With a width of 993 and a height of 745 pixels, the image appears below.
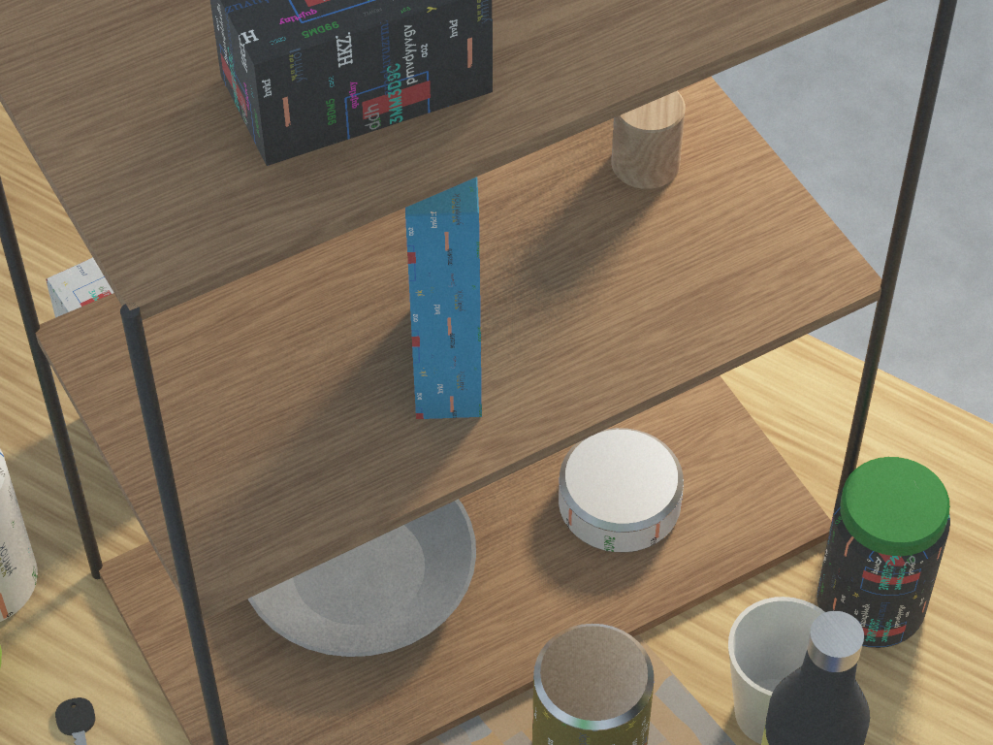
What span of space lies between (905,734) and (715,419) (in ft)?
0.882

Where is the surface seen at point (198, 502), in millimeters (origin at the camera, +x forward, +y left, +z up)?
(1321, 167, -73)

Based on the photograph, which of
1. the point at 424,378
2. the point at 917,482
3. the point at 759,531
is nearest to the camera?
the point at 424,378

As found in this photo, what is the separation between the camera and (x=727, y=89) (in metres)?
2.970

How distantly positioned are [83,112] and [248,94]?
93 mm

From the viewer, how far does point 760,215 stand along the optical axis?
56.80 inches

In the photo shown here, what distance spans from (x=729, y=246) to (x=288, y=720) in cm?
42.6

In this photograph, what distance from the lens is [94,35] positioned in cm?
116.2

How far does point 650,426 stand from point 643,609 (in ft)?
0.494

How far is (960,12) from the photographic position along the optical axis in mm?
3049

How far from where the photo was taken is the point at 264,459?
1.338 m

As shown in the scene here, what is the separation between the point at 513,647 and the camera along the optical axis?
1573mm

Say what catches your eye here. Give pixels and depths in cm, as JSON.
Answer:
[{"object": "can", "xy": [621, 490], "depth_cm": 160.5}]

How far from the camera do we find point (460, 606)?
1.592 m

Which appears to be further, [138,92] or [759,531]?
[759,531]

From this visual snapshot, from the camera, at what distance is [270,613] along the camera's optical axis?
1.565 meters

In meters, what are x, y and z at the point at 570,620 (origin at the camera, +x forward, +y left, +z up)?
(1.585, -0.050, -0.166)

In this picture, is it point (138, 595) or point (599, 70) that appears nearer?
point (599, 70)
